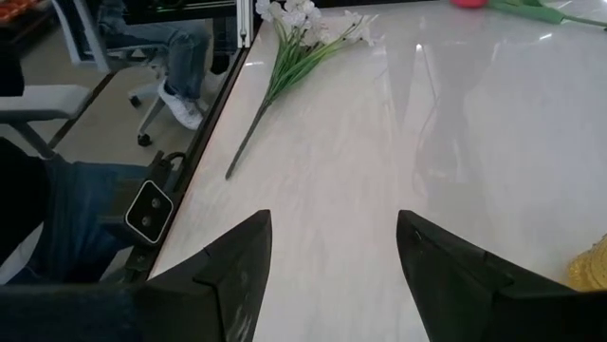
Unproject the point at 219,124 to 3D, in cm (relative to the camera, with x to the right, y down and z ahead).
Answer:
(-10.4, -5.7, 36.2)

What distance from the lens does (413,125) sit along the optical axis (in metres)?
0.322

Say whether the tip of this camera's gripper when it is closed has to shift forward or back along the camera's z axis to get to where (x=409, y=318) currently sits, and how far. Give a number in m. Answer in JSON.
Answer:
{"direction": "forward", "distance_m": 0.098}

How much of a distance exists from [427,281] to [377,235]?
0.172 m

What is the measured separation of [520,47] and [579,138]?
15.7cm

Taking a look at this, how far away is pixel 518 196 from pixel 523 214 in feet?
0.057

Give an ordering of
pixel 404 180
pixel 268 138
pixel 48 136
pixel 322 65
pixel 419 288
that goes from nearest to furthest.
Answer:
pixel 419 288 → pixel 404 180 → pixel 268 138 → pixel 322 65 → pixel 48 136

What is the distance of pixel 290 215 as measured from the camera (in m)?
0.274

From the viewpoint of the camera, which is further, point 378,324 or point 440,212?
point 440,212

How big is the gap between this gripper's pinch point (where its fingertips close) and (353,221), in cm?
15.7

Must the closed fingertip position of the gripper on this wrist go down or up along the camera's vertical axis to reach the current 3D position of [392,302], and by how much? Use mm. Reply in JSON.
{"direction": "down", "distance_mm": 73}

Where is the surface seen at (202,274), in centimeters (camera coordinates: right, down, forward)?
(-2.1, 2.0, 6.2)

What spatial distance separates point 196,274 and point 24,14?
3293 mm

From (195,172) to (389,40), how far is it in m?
0.315

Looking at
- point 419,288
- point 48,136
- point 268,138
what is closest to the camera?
point 419,288

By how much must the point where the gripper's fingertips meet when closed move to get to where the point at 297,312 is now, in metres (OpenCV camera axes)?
(-0.018, 0.081, 0.111)

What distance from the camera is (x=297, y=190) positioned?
29.0 centimetres

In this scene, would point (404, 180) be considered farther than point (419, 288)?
Yes

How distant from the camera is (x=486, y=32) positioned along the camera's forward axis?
1.336 feet

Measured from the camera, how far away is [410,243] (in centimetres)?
9.3

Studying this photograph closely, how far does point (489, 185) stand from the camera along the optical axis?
0.266m

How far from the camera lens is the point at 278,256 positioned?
25.0 cm

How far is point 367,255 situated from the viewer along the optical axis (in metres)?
0.242

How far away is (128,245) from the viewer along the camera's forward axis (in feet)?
0.831

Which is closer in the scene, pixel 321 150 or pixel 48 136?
pixel 321 150

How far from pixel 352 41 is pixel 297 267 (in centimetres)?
32.3

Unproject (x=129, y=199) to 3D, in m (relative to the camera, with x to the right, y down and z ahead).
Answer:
(-0.139, 0.021, 0.238)
